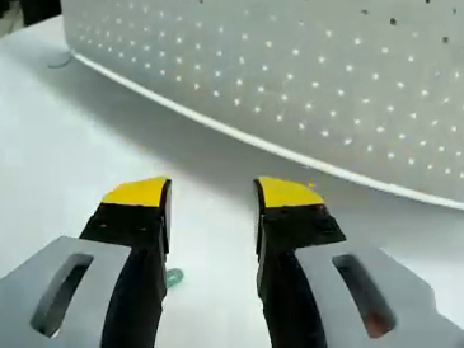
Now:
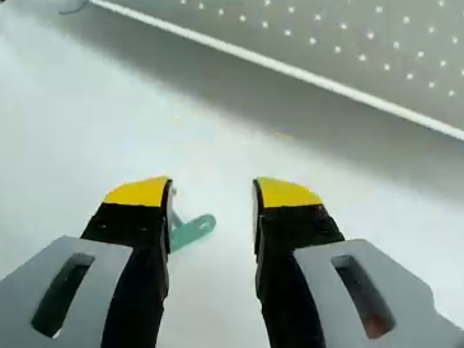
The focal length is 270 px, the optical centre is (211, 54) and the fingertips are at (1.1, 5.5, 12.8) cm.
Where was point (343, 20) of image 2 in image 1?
[309, 101]
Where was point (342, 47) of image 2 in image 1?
[306, 124]
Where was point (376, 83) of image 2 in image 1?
[340, 154]
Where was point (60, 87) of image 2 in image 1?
[44, 140]
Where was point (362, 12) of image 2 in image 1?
[329, 93]
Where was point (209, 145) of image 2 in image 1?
[179, 206]
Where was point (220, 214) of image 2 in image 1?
[186, 270]
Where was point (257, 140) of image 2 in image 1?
[222, 203]
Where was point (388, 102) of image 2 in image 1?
[351, 171]
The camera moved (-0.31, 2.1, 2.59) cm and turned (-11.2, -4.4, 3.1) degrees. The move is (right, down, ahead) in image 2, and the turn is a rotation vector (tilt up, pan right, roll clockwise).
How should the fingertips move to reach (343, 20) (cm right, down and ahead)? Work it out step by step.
In image 1: (309, 101)
Lens distortion: too large to triangulate
Estimated depth ≈ 21.5 cm
Right of the camera ≈ 11.6 cm
Down from the camera ≈ -3.0 cm
Offset = (right, down, depth) - fingertips = (11.6, -3.0, 21.5) - (1.1, 5.5, 12.8) = (10.5, -8.5, 8.7) cm
If I closed now, would that point be between the fingertips? no
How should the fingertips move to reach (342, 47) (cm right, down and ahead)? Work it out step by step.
In image 1: (306, 124)
Lens distortion: too large to triangulate
Estimated depth ≈ 22.9 cm
Right of the camera ≈ 12.1 cm
Down from the camera ≈ -0.7 cm
Offset = (right, down, depth) - fingertips = (12.1, -0.7, 22.9) - (1.1, 5.5, 12.8) = (11.0, -6.2, 10.1) cm
If I closed now, would that point be between the fingertips? no
